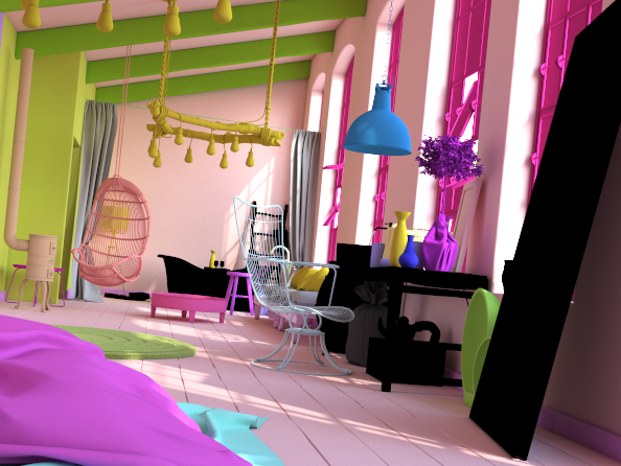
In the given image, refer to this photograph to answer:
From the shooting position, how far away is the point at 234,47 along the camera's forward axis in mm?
12948

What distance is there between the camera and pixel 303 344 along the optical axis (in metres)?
9.07

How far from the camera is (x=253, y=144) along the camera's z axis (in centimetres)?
1518

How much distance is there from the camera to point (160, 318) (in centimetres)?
1077

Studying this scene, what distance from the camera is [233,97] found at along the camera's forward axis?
1514 centimetres

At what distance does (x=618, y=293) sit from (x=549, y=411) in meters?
0.89

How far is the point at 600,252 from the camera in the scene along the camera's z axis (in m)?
4.70

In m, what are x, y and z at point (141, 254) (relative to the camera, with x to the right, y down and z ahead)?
(-2.01, 0.26, 11.04)

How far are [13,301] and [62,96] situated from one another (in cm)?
259

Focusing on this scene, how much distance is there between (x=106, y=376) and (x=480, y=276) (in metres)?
3.72

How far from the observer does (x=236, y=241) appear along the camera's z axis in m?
15.1

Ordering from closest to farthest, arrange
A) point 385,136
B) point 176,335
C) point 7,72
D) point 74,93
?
1. point 385,136
2. point 176,335
3. point 7,72
4. point 74,93

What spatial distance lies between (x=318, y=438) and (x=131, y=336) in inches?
148

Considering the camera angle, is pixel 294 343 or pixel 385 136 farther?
pixel 294 343

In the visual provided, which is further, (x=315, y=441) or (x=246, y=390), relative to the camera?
(x=246, y=390)

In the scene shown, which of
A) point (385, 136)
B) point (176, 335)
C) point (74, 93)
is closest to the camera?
point (385, 136)

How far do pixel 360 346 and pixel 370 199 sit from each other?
3.35 meters

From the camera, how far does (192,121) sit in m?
10.2

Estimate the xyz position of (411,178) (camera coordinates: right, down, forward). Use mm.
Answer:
(911, -494, 8397)

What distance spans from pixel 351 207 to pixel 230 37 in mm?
3274

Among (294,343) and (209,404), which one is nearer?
(209,404)

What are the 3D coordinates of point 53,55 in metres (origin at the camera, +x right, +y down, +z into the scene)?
(-3.16, -2.18, 11.51)

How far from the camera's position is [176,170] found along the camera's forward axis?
15.0m
